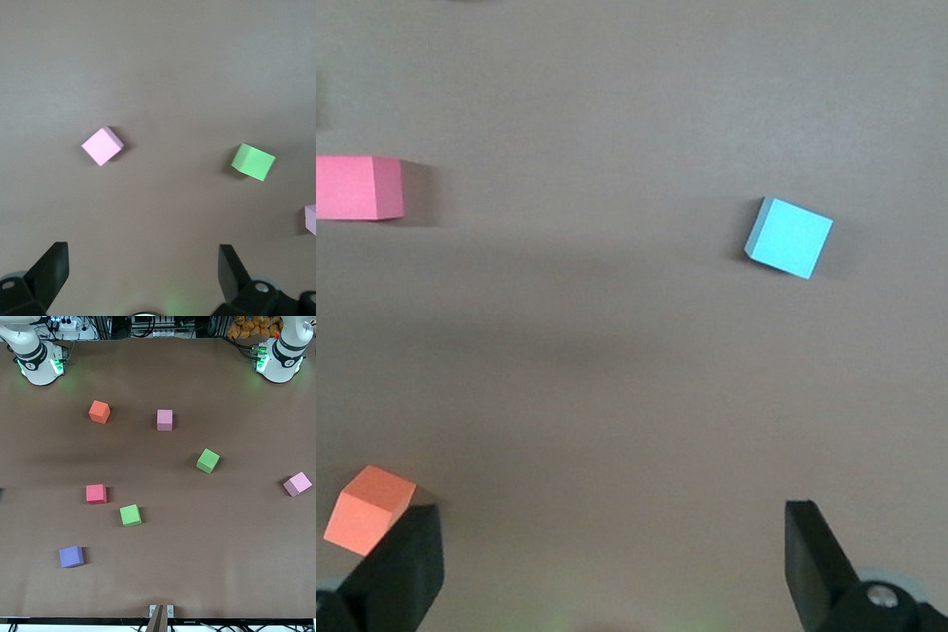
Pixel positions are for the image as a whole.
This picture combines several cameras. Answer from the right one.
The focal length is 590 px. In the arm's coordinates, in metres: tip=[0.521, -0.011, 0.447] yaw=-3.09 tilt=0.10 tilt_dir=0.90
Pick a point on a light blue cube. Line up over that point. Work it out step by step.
Light blue cube: at (790, 236)
Spot straight below the gripper: (666, 272)
Offset right in the image ≈ 0.115 m
Offset up in the image ≈ 0.041 m
Image right, in the arm's axes = (cos(yaw), sin(yaw)) = (cos(-3.09), sin(-3.09)) = (-0.999, -0.052)
Image up, in the arm's axes = (-sin(yaw), cos(yaw)) = (0.052, -0.999)
Move = offset right * image right + offset up * image up = 0.115 * (-0.999, -0.052) + 0.041 * (0.052, -0.999) = (-0.113, -0.047) m
Goal = tip + move = (0.521, -0.011) + (-0.113, -0.047) = (0.408, -0.058) m
Length of the move = sqrt((-0.113)^2 + (-0.047)^2) = 0.122 m
Lined up already (within 0.02 m)? 0.122 >= 0.02, so no
